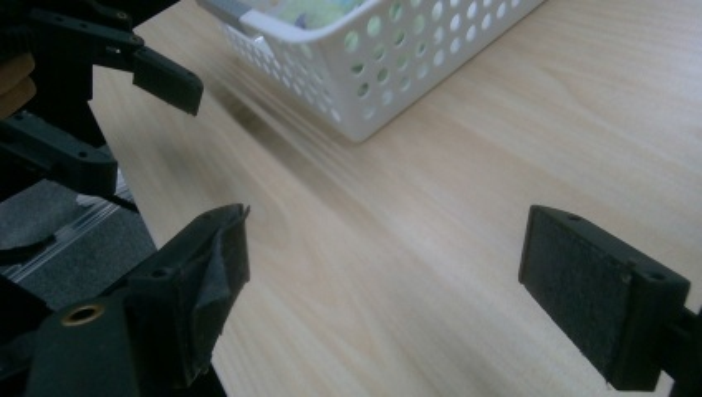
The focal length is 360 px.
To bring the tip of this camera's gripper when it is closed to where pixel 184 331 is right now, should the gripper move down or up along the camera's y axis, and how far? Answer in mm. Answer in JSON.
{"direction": "down", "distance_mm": 17}

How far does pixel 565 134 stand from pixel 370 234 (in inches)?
4.77

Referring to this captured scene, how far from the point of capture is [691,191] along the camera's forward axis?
163 mm

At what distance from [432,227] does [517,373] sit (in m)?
0.074

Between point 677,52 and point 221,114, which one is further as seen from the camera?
point 221,114

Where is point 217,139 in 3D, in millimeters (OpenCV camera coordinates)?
(-101, -45, 274)

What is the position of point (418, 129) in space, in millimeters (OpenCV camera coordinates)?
(43, -43, 228)

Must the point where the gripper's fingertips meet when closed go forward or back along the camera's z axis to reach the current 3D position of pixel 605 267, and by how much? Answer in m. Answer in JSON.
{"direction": "back", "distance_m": 0.042}

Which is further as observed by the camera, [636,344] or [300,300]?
[300,300]

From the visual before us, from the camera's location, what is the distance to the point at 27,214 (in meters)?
1.297

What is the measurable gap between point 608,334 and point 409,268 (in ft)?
0.357

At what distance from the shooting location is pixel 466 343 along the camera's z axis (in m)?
0.151

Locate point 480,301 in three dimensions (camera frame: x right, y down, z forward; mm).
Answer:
(58, 46, 160)

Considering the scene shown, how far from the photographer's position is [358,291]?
17.7 centimetres

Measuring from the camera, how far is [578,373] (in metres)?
0.135

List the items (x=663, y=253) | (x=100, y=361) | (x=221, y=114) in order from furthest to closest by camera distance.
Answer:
1. (x=221, y=114)
2. (x=663, y=253)
3. (x=100, y=361)

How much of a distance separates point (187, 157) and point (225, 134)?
0.033 m

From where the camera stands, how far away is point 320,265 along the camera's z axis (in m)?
0.190

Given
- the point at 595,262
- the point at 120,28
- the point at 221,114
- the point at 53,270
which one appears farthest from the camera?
the point at 53,270

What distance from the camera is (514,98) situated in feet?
0.729

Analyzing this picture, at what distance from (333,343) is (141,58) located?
185mm

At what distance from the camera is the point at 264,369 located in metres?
0.167

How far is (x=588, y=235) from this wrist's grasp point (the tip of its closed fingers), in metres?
0.055

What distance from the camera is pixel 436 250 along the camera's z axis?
0.586 ft

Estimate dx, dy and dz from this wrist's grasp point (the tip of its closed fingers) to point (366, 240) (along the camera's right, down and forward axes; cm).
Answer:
(0.0, 1.6, 8.0)

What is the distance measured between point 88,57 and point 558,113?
26.4 cm

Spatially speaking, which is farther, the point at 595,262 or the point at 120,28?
the point at 120,28
